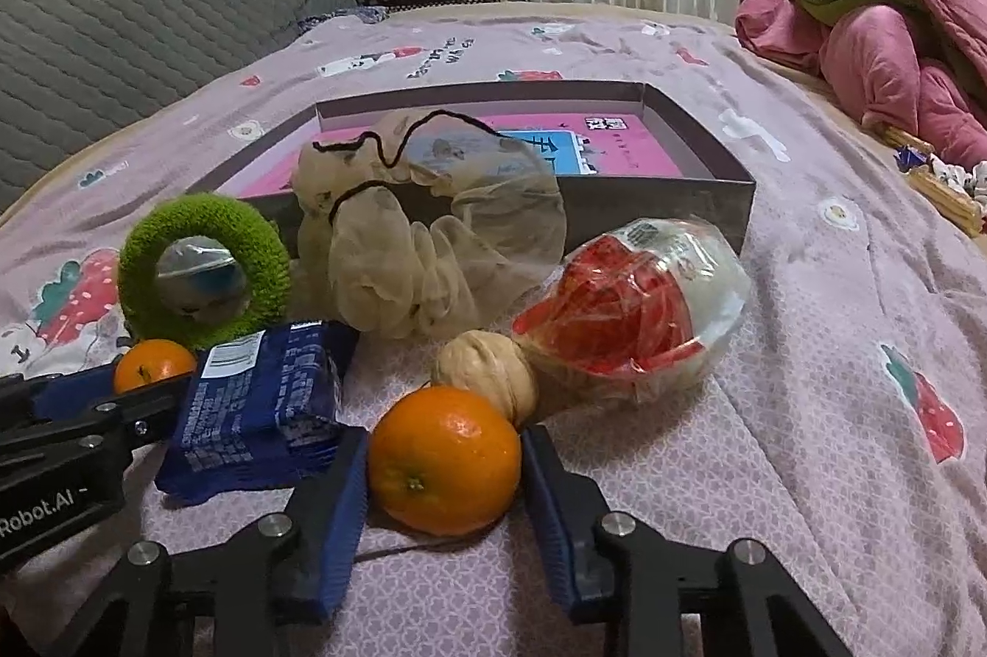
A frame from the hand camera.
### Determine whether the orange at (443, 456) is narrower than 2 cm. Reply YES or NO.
NO.

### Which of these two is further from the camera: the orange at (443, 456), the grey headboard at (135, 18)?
The grey headboard.

